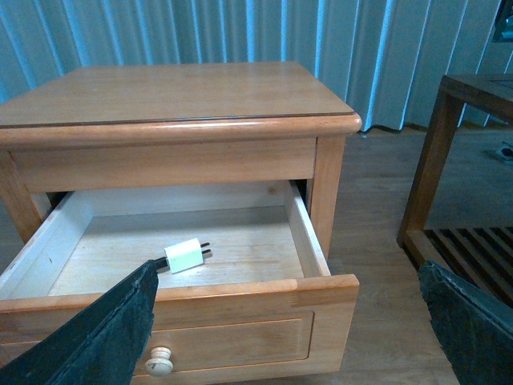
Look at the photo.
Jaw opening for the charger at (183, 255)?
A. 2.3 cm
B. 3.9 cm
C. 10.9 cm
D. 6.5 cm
B
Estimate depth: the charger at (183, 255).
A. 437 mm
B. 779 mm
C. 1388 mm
A
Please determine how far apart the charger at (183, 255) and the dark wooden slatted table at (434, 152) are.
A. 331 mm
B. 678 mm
B
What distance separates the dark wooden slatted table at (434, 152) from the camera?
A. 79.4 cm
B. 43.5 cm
A
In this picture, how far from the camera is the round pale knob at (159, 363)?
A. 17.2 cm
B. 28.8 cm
B
